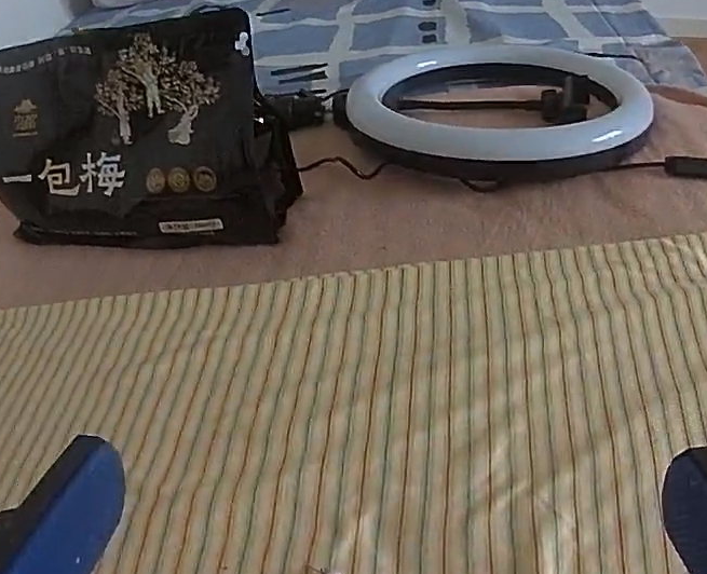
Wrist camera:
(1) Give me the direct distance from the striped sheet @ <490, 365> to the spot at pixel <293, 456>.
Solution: Approximately 105 millimeters.
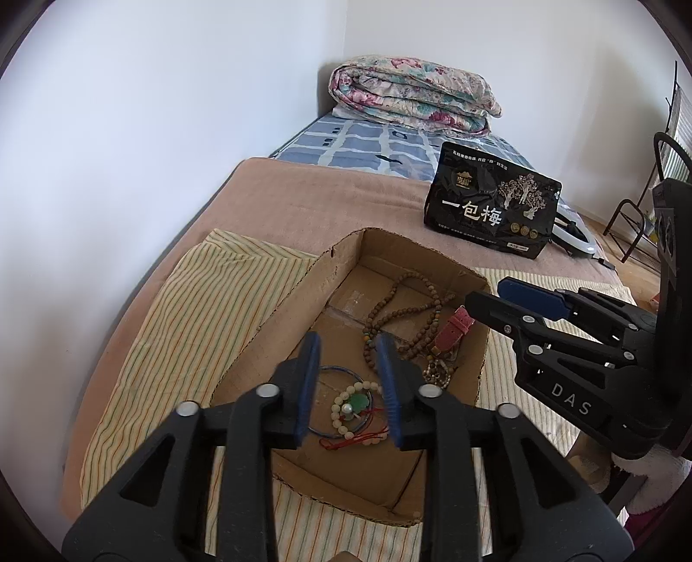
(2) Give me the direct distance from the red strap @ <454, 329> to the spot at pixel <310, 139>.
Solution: Approximately 761 millimeters.
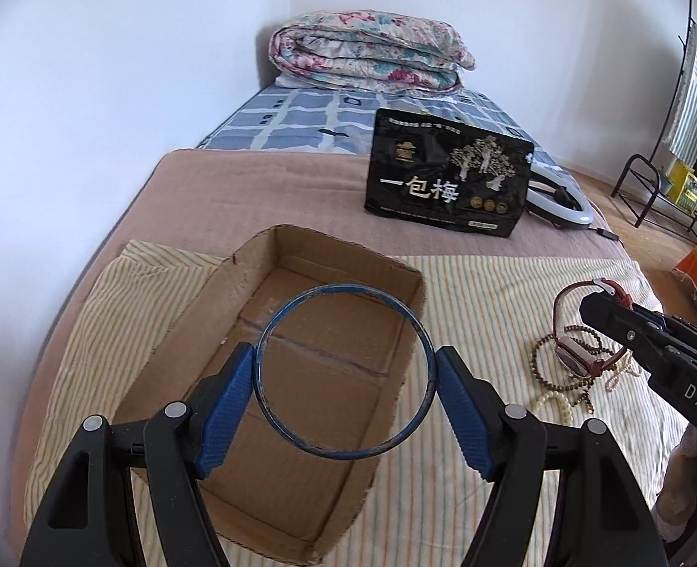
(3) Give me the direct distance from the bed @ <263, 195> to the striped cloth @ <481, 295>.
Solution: Approximately 341 millimeters.
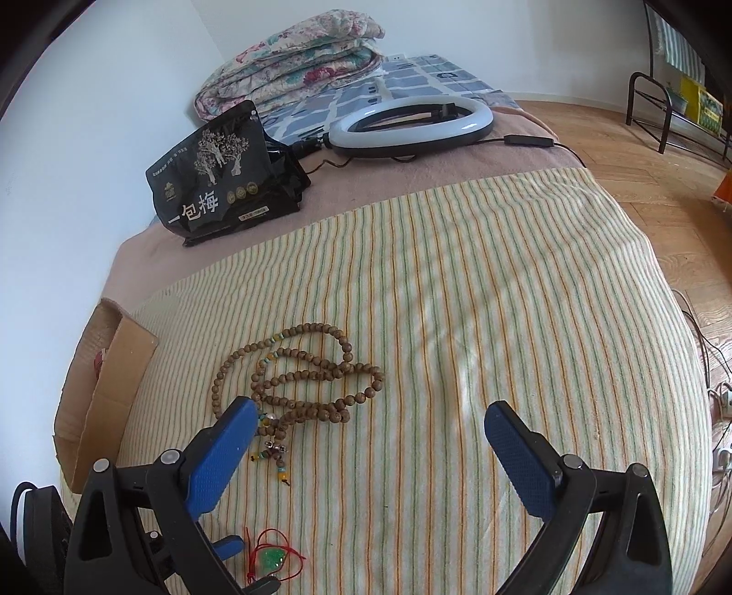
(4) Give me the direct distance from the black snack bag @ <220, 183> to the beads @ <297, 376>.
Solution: Approximately 273 millimeters.
